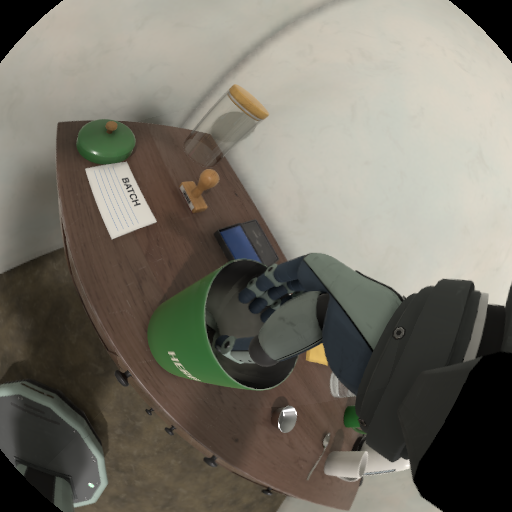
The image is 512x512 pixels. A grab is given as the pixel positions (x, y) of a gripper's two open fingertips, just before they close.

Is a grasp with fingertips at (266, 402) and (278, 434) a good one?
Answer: No

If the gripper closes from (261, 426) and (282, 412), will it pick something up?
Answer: Yes

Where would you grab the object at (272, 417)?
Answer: [[262, 413], [281, 418]]

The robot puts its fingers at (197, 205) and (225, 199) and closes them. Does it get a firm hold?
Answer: No

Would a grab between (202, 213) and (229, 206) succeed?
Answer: No

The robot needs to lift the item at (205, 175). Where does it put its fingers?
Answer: [[195, 174], [212, 196]]

